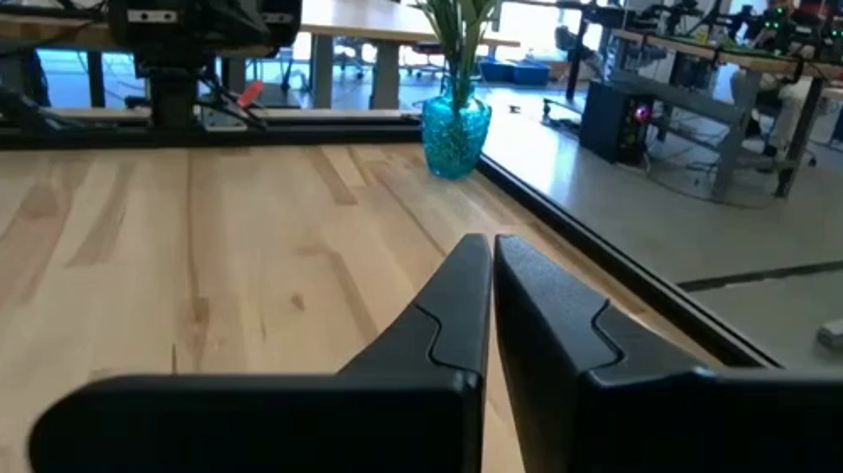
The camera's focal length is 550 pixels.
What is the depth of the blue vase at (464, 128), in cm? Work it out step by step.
True span ≈ 7.9 cm
Opposite edges: (423, 128), (487, 128)
Span in pixels = 487 − 423 = 64 px
Depth = focal length × true span / span in pixels = 550 × 7.9 / 64 = 67.9 cm
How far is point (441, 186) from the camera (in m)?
0.664
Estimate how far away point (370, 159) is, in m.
0.730
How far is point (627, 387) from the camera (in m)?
0.053
